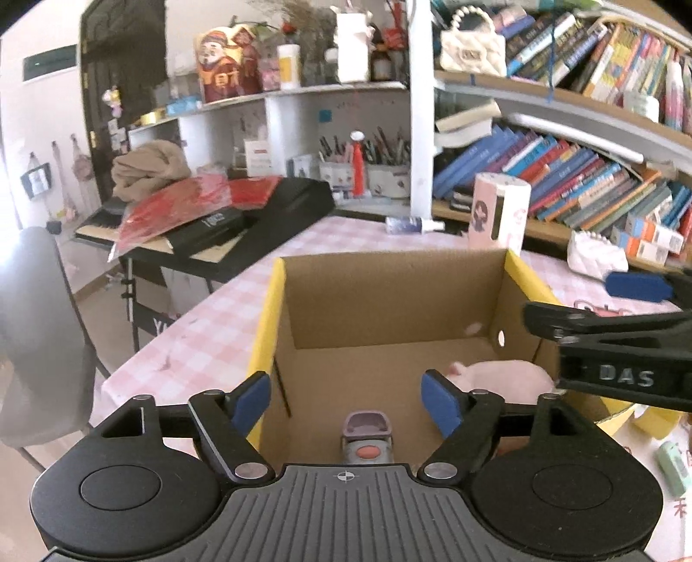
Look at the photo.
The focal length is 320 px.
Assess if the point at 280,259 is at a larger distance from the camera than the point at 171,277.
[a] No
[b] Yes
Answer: a
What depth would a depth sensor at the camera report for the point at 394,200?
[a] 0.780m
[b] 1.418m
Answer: a
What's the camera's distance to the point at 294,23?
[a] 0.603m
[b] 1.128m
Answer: a
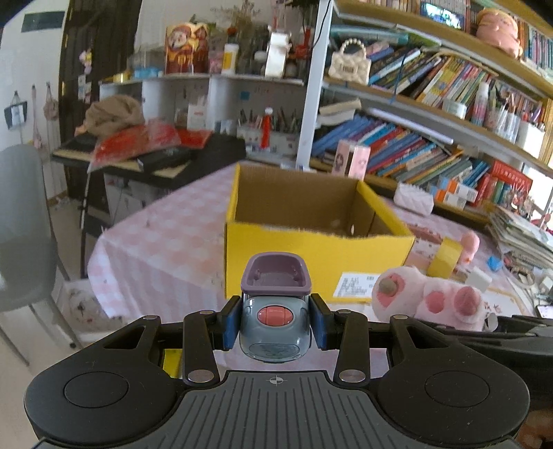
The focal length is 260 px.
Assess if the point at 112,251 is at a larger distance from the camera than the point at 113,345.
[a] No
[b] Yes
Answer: b
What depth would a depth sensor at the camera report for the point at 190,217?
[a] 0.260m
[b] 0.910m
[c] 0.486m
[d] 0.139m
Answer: c
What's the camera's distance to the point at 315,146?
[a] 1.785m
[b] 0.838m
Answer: b
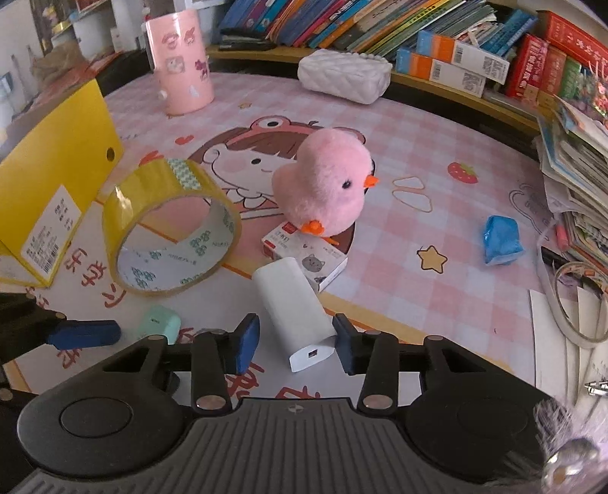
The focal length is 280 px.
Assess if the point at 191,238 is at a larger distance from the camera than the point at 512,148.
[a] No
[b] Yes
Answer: a
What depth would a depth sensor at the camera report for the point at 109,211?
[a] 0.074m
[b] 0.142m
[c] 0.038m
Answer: b
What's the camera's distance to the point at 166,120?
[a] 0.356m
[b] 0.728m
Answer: a
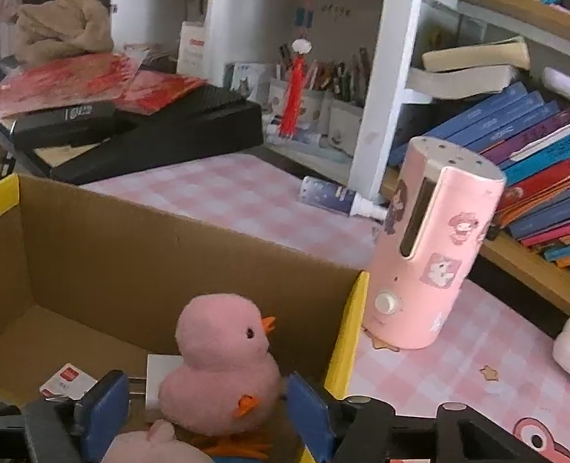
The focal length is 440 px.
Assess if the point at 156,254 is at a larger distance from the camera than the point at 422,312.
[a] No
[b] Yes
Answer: a
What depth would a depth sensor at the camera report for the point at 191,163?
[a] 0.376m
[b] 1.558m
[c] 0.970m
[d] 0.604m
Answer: d
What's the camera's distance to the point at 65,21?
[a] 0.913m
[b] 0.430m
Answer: a
